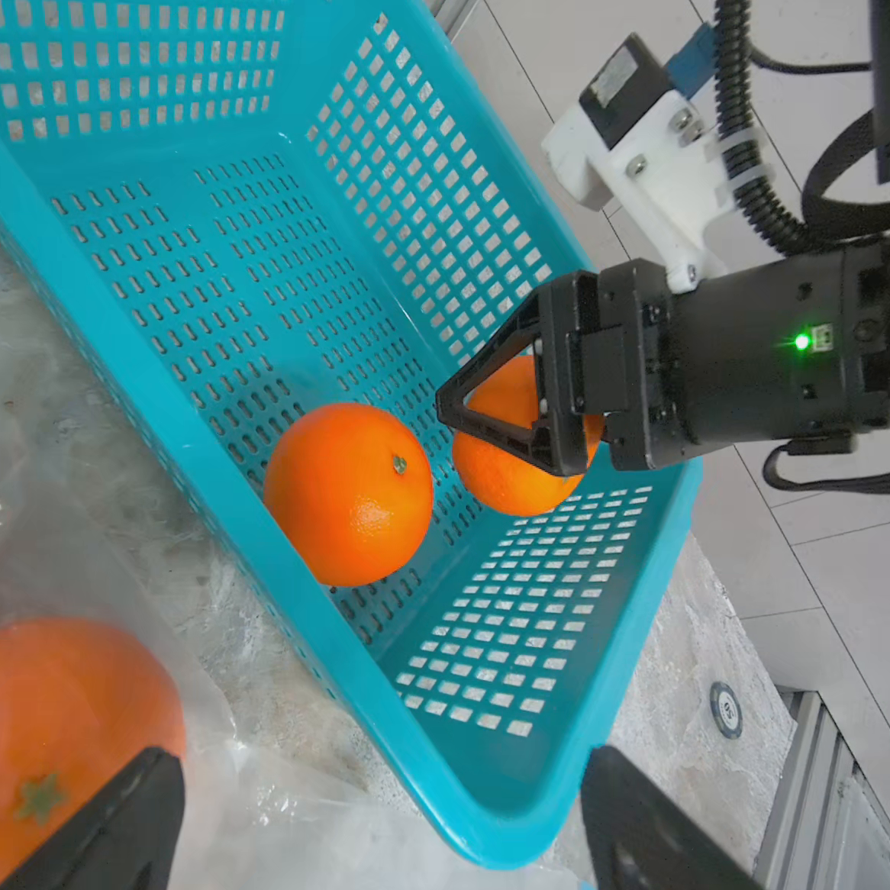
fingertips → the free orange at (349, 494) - 11 cm.
